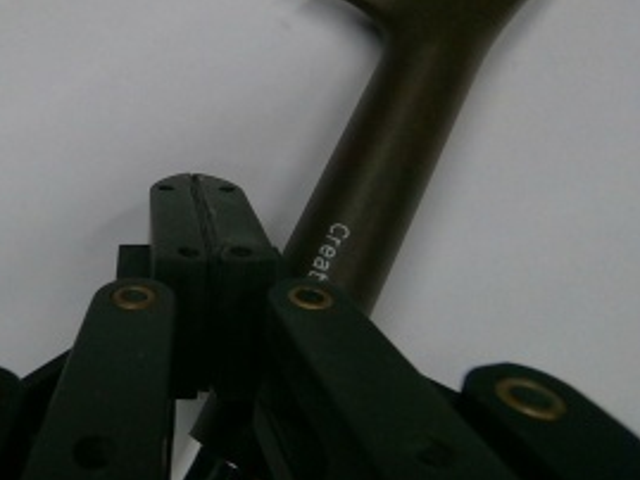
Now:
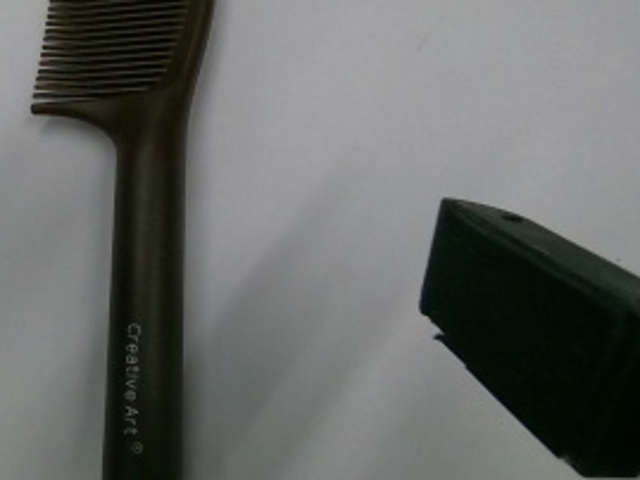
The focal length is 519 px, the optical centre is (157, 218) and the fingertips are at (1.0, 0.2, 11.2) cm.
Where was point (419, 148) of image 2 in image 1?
out of view
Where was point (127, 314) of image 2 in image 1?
[332, 215]
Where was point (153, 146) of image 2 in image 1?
[441, 46]
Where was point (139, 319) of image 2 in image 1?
[348, 222]
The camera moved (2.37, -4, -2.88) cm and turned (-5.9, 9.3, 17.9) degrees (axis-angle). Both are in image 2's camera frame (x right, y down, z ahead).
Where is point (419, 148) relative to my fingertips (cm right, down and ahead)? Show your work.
In image 1: out of view, so can't triangulate
Depth by eye ≈ 14.1 cm
Right of the camera = (x − centre x) × depth ÷ focal length = (419 − 157) × 14.1 ÷ 519 = 7.1 cm
Down from the camera = (y − centre y) × depth ÷ focal length = (148 − 218) × 14.1 ÷ 519 = -1.9 cm
From the fingertips = (right, down, depth) − fingertips = (7.1, -1.9, 14.1) − (1.0, 0.2, 11.2) = (6.1, -2.1, 2.9) cm
If I closed now, would that point be between the fingertips? no
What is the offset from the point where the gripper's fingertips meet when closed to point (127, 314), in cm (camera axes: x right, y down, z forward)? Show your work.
In image 1: (332, 215)
Lens distortion: small
Without the rotation = (332, 215) rotated by (5.9, -9.3, -17.9) degrees = (228, 124)
Parallax in y = 124 − 314 = -190 px
Pixels from centre = 124 − 218 = -94 px
Depth = (focal length × move down − pixels from centre × move ahead) ÷ parallax = (519 × (-4) − (-94) × (-2.88)) ÷ (-190) = (-2076 − 270.72) ÷ (-190) = -2346.72 ÷ (-190) = 12.4 cm
Right of the camera = (x − centre x) × depth ÷ focal length = (127 − 157) × 12.4 ÷ 519 = -0.7 cm
Down from the camera = (y − centre y) × depth ÷ focal length = (314 − 218) × 12.4 ÷ 519 = 2.3 cm
From the fingertips = (right, down, depth) − fingertips = (-0.7, 2.3, 12.4) − (1.0, 0.2, 11.2) = (-1.7, 2.1, 1.2) cm
If I closed now, would that point be between the fingertips? no
